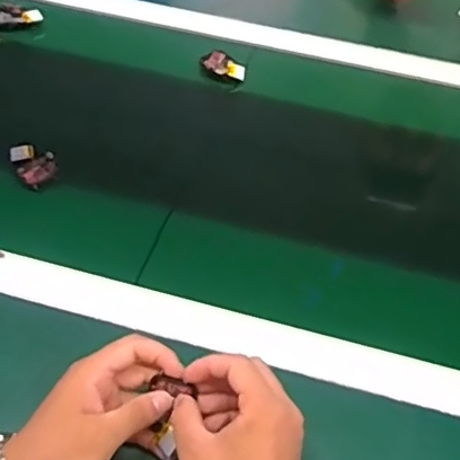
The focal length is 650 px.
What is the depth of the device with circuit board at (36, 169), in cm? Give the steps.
Endpoints: (10, 161), (56, 161)
Real size ≈ 4.8 cm
Apparent size = 56 − 10 = 46 px
Depth = focal length × real size / apparent size = 650 × 4.8 / 46 = 67.8 cm
